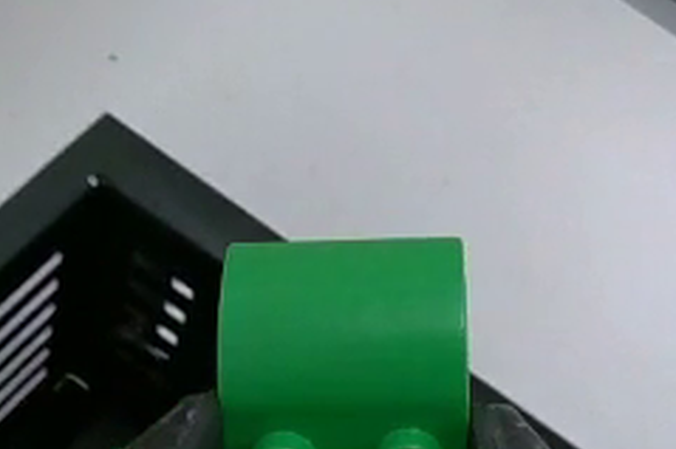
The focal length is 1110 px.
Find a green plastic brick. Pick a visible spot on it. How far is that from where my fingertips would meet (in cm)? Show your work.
Where the fingertips would meet: pixel (346, 424), depth ~ 14.9 cm
Green plastic brick: pixel (340, 331), depth ~ 13.7 cm
Forward = object depth - fingertip depth = 13.7 - 14.9 = -1.2 cm
Right of the fingertips ~ 0.0 cm
Down from the fingertips ~ -1.3 cm
Straight-line distance = sqrt(forward**2 + right**2 + down**2) = sqrt((-1.2)**2 + 0.0**2 + (-1.3)**2) = 1.8 cm
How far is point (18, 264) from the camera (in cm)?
24.1
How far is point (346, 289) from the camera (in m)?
0.140
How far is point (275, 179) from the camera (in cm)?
42.8
